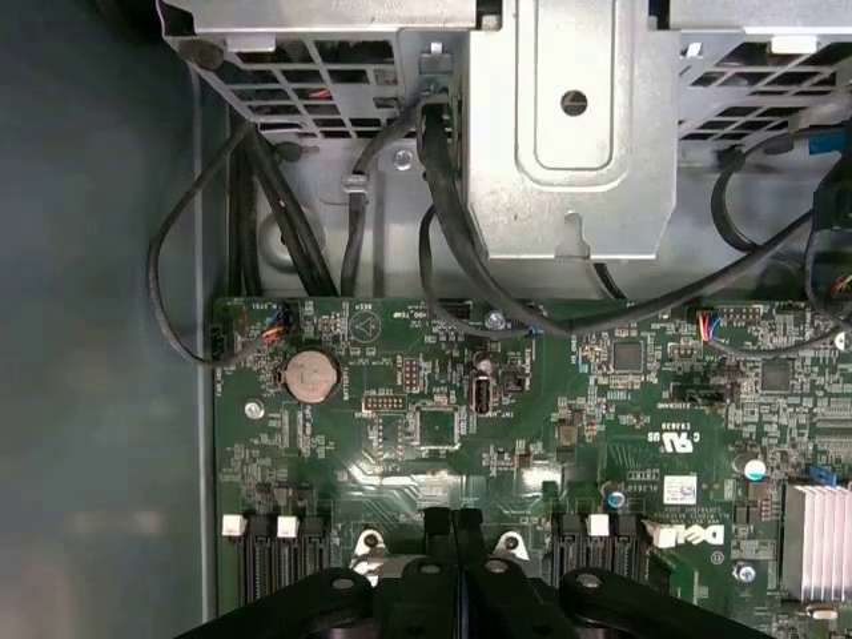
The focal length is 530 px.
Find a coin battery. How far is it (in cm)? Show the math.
Pixel: (316, 377)
Endpoints: (292, 395), (332, 355)
Apparent size = sqrt((332 - 292)**2 + (395 - 355)**2) = 57 px
Actual size ~ 2.1 cm
Distance = focal length * actual size / apparent size = 530 * 2.1 / 57 = 19.5 cm
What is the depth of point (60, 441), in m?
0.12
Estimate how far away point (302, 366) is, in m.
0.20
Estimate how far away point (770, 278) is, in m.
0.21
